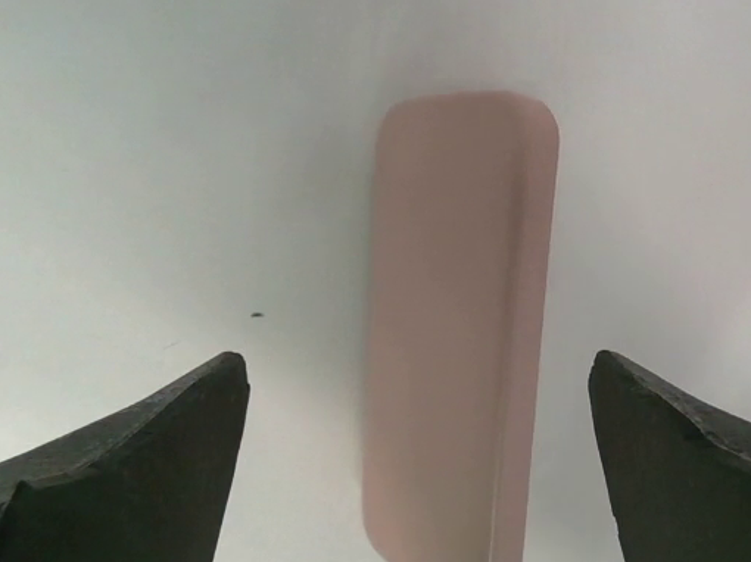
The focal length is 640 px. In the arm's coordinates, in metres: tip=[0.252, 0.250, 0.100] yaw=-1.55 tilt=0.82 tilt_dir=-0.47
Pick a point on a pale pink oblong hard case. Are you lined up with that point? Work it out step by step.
Pale pink oblong hard case: at (466, 143)
Spot straight below the gripper: (303, 295)
Offset right in the image ≈ 0.031 m
Offset up in the image ≈ 0.052 m
Image right, in the arm's axes = (cos(yaw), sin(yaw)) = (cos(-1.55), sin(-1.55)) = (0.021, -1.000)
Image up, in the arm's axes = (-sin(yaw), cos(yaw)) = (1.000, 0.021)
Move = offset right × image right + offset up × image up = 0.031 × (0.021, -1.000) + 0.052 × (1.000, 0.021) = (0.053, -0.030) m
Target = tip + move = (0.252, 0.250) + (0.053, -0.030) = (0.305, 0.220) m
Length of the move = √(0.053² + (-0.030)²) = 0.061 m
Lined up (within 0.02 m)? 0.061 ≥ 0.02, so no
